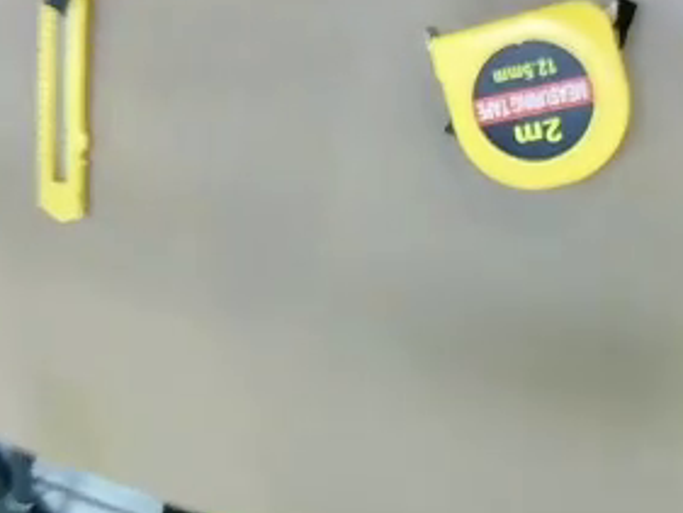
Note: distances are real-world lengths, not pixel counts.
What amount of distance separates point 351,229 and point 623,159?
0.297 ft

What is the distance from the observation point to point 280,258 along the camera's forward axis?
0.301 metres

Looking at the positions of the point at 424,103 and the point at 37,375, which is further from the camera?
the point at 37,375

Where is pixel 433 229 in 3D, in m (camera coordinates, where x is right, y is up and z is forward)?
(0.028, 0.008, 0.275)

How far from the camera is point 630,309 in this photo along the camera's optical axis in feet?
0.832

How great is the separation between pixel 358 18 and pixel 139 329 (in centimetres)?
14.6

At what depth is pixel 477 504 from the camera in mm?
294

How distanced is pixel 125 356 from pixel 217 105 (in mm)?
108

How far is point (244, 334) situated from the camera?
0.315m

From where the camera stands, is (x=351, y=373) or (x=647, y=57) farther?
(x=351, y=373)

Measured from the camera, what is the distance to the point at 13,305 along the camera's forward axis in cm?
36.0

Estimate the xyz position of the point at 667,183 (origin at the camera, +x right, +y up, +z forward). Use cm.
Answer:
(9.2, 2.1, 24.0)

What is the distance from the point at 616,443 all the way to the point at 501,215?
8.2 centimetres

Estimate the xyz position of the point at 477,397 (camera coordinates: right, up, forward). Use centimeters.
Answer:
(4.4, -4.6, 28.3)

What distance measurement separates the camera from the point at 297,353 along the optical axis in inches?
12.11

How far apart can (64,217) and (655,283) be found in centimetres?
21.6

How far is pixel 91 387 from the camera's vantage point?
0.352 meters

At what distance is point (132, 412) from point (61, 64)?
13.7 centimetres

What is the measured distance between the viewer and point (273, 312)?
30.7 centimetres

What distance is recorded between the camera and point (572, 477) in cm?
27.7

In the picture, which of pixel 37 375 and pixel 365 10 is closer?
pixel 365 10
